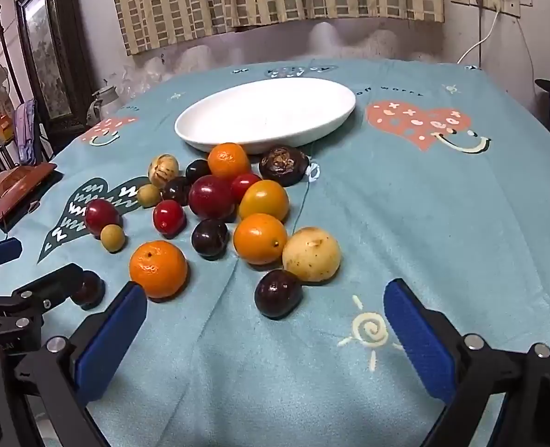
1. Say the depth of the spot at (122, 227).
The distance between the lens and the spot at (122, 227) is 26 centimetres.
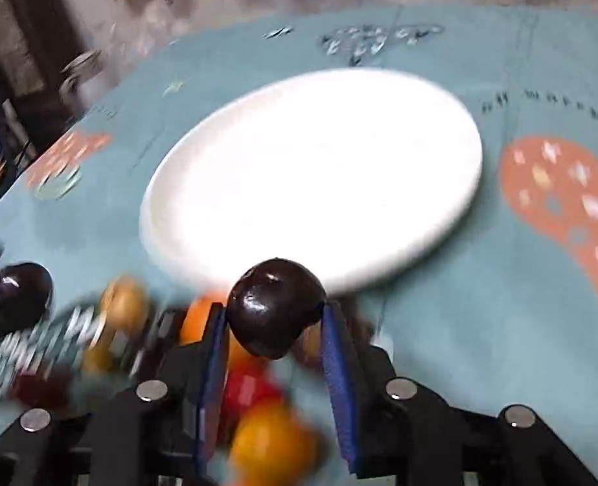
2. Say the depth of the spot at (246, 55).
The distance between the lens and the spot at (246, 55) is 53 centimetres.
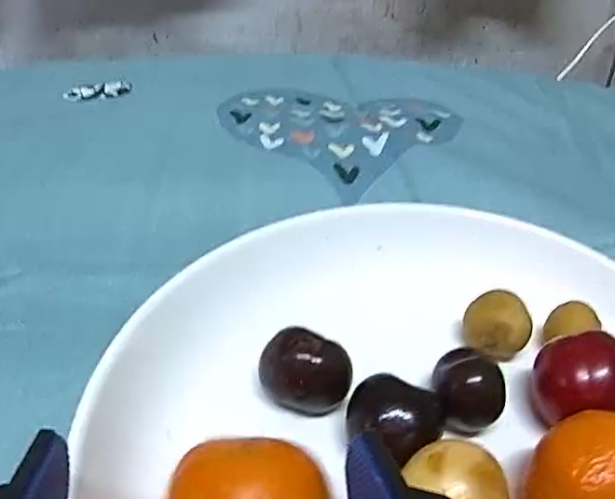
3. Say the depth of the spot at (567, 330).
The distance between the lens and the spot at (567, 330) is 21 centimetres.
